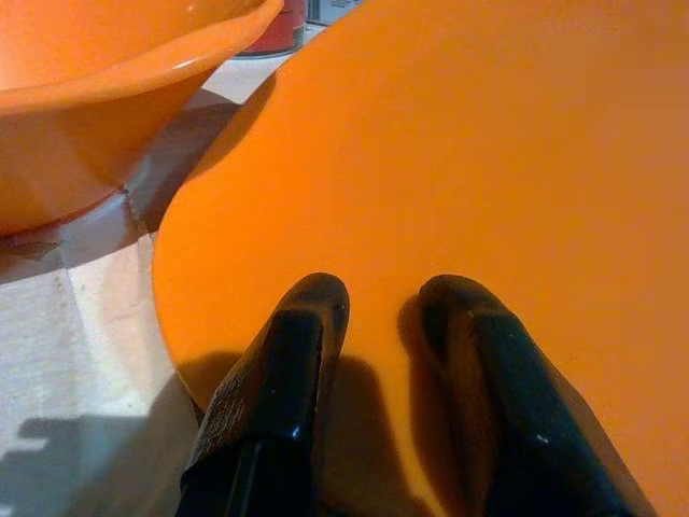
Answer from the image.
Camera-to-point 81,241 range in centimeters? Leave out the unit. 12.6
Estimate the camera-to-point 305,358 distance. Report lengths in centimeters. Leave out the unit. 6.7
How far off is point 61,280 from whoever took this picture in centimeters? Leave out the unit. 11.5
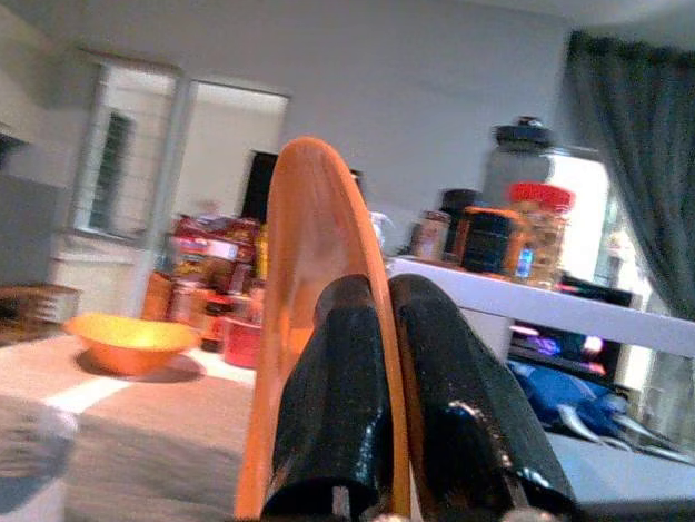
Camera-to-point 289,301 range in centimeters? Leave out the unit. 20.2
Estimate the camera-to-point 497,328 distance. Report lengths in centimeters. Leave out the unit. 47.6
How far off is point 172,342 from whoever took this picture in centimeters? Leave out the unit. 76.3
